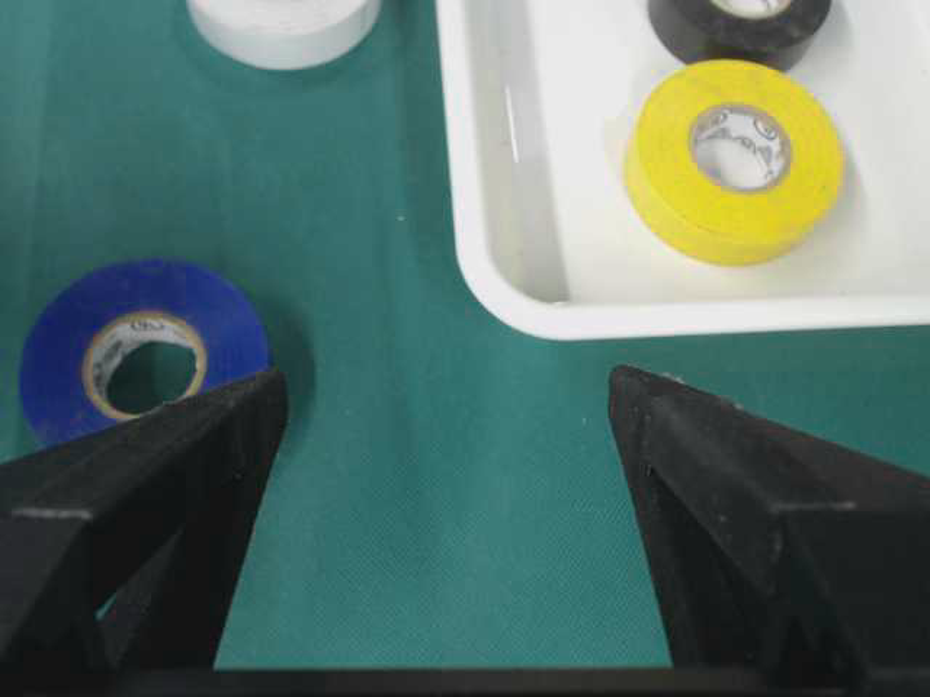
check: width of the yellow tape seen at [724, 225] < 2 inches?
Nope.
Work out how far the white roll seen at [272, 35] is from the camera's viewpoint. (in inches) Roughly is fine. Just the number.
13
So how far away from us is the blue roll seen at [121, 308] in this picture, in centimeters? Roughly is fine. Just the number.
30
